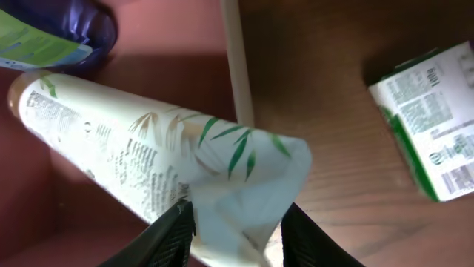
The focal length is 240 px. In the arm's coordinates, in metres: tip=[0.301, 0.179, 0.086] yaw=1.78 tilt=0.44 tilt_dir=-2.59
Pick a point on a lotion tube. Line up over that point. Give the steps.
Lotion tube: at (148, 148)
Where the gripper would land: (234, 220)
Offset right in the picture ~ -0.038 m
Offset up in the picture ~ 0.028 m
Picture right, in the arm's axes = (cos(yaw), sin(yaw)) = (cos(1.78), sin(1.78)) = (-0.208, 0.978)
Picture up, in the arm's axes = (-sin(yaw), cos(yaw)) = (-0.978, -0.208)
Move = offset right * picture right + offset up * picture up = -0.038 * (-0.208, 0.978) + 0.028 * (-0.978, -0.208) = (-0.019, -0.043) m
Target = tip + move = (0.301, 0.179) + (-0.019, -0.043) = (0.282, 0.136) m
Distance to move = sqrt((-0.019)**2 + (-0.043)**2) = 0.047 m
Already lined up (within 0.02 m)? 0.047 >= 0.02, so no
